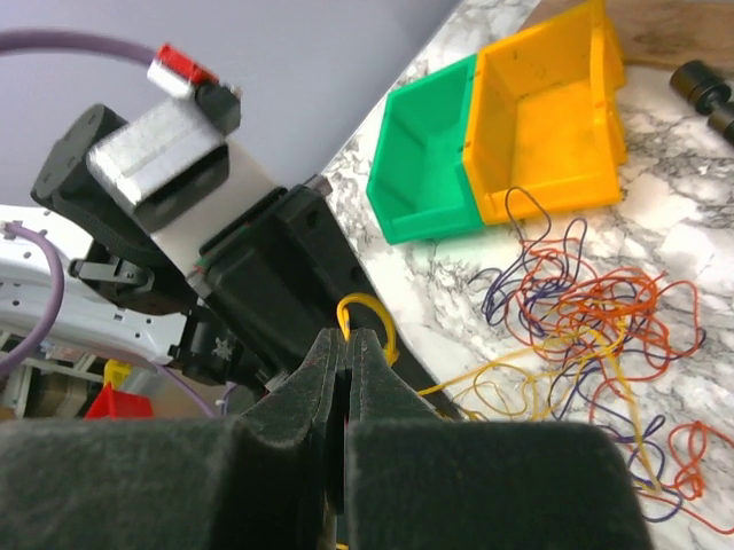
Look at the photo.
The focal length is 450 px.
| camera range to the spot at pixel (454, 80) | 48.9 cm |
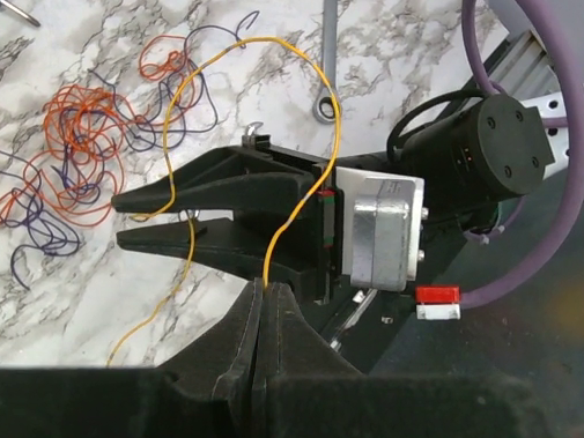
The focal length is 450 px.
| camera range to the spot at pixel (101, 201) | 46.4 cm |
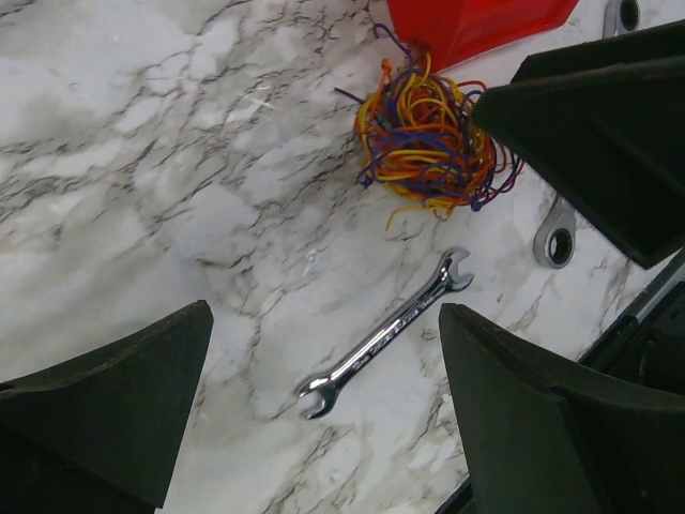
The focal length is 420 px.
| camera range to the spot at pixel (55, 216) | 17.9 cm |
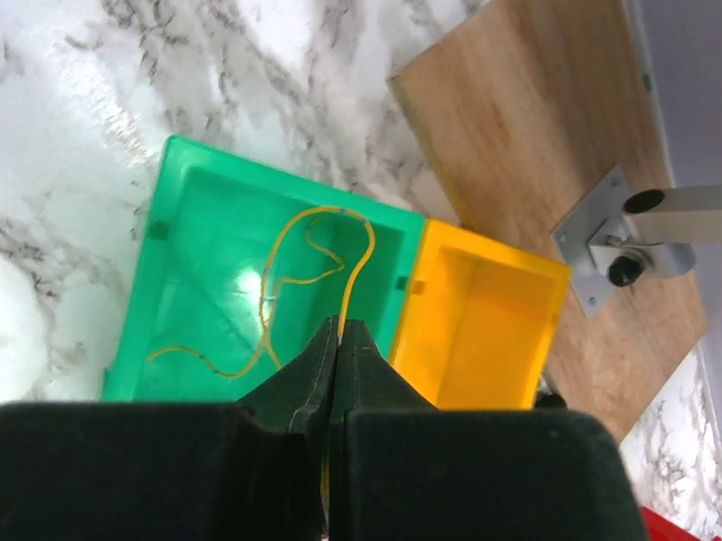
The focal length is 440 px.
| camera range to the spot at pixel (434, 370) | 33.6 cm |
